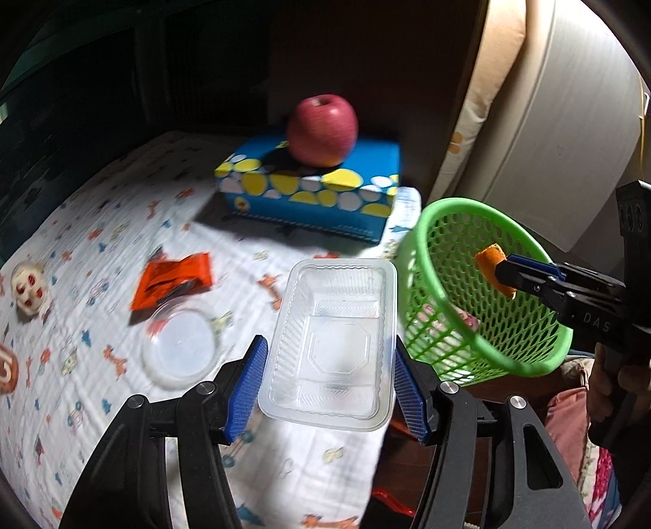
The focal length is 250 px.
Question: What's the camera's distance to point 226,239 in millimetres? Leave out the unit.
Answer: 319

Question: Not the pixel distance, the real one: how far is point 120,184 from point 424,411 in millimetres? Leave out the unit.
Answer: 658

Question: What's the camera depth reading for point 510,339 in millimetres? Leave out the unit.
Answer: 331

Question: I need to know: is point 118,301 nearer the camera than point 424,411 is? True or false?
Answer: False

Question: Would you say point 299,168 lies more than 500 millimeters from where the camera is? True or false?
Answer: False

